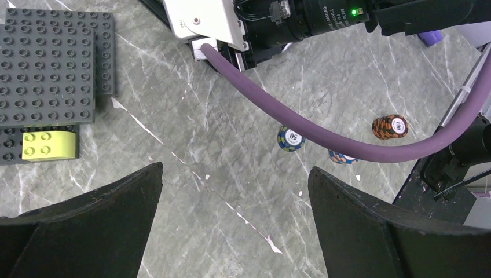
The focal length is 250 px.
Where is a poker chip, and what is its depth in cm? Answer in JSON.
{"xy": [389, 125], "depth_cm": 40.7}
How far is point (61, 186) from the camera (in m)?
0.312
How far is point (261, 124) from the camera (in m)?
0.390
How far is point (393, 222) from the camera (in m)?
0.068
